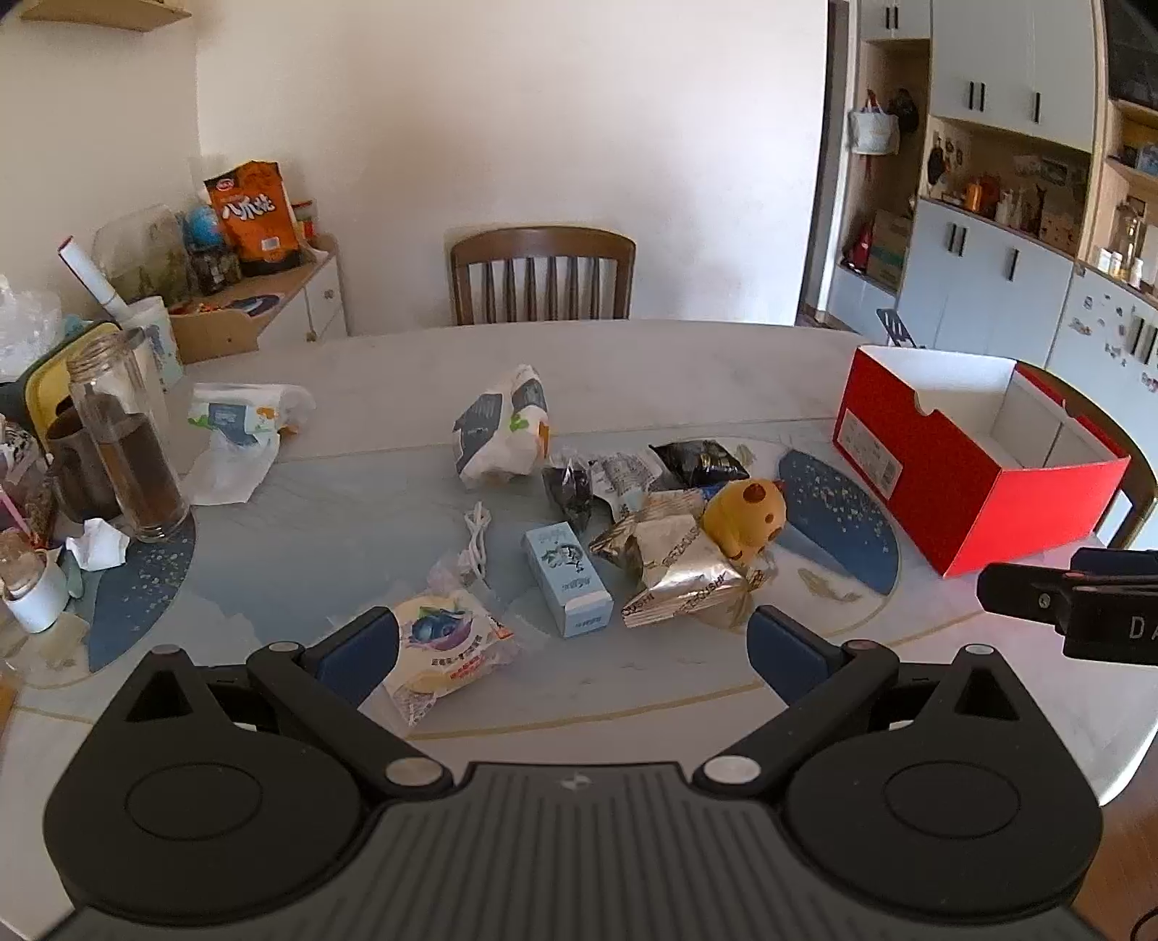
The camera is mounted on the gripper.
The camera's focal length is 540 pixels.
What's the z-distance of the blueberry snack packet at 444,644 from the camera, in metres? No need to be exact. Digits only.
0.27
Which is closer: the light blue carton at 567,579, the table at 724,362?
light blue carton
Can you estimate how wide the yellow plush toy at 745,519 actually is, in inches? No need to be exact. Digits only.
2
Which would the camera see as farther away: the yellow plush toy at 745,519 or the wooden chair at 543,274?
wooden chair
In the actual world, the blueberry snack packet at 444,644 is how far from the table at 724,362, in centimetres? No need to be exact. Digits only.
53
